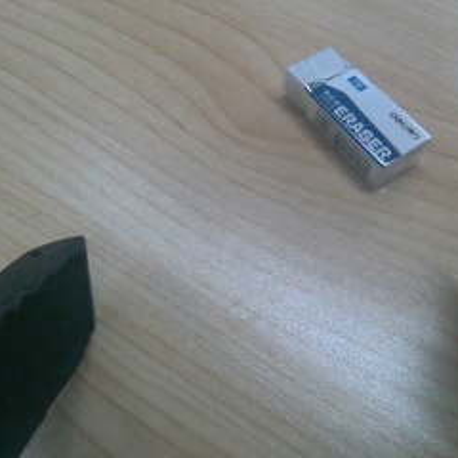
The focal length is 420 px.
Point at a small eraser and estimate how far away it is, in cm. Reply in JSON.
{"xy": [371, 128], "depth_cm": 11.1}
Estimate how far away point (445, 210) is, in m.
0.113
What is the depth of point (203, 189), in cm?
11.5
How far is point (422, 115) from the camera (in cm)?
12.8
